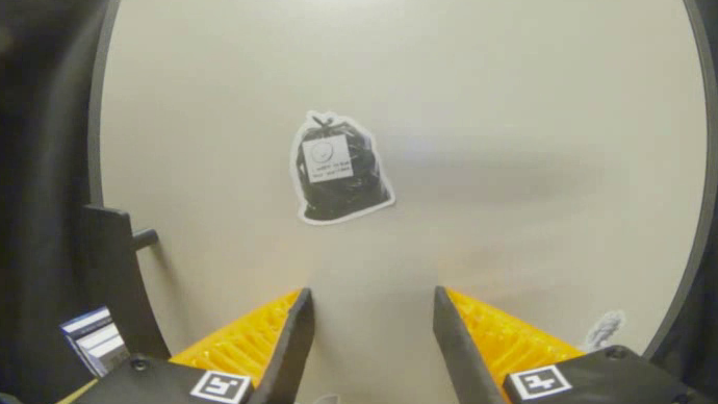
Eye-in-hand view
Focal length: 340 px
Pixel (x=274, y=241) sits 0.151 m from the camera.
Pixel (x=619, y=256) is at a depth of 0.136 m.
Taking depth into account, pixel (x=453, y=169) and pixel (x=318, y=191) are 0.057 m apart.
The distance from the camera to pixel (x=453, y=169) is 0.137 m.
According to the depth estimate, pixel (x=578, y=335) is 0.144 m from the camera.
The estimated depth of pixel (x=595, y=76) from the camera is 0.123 m.
